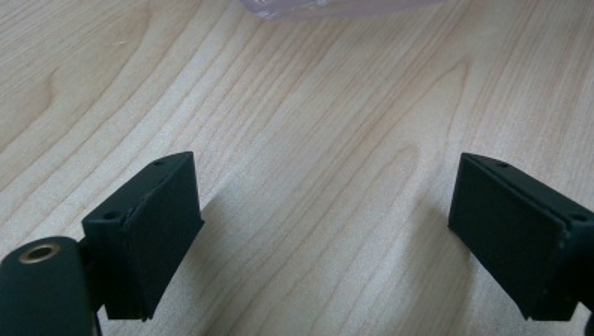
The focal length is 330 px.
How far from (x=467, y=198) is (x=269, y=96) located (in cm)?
7.5

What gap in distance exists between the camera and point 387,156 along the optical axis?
111 millimetres

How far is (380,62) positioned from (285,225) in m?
0.076

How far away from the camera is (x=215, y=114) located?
0.118 meters

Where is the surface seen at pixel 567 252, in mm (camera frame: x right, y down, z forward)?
(52, 16, 62)

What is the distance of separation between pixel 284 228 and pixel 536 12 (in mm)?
148

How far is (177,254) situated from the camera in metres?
0.079

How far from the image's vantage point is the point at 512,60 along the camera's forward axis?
0.427 ft

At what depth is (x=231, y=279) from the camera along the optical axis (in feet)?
0.306

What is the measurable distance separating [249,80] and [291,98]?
0.018 meters

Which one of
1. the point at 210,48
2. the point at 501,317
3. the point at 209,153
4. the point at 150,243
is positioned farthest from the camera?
the point at 210,48

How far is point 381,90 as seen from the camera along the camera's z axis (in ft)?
0.404

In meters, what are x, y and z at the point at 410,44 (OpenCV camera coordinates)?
(0.047, -0.051, 0.134)

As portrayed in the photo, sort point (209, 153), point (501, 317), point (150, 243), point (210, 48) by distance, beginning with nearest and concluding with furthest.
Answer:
1. point (150, 243)
2. point (501, 317)
3. point (209, 153)
4. point (210, 48)

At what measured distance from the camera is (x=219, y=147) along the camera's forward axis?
112 mm

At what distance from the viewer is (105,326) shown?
0.285 ft

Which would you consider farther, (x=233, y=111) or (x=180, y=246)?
(x=233, y=111)

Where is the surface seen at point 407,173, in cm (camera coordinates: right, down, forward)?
(3.7, 0.2, 10.8)

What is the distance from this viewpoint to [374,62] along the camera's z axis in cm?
12.9

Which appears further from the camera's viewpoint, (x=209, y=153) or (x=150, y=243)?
(x=209, y=153)

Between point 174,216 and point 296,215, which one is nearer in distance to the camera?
point 174,216

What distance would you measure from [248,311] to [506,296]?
7.3 cm

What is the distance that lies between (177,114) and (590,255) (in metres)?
0.121
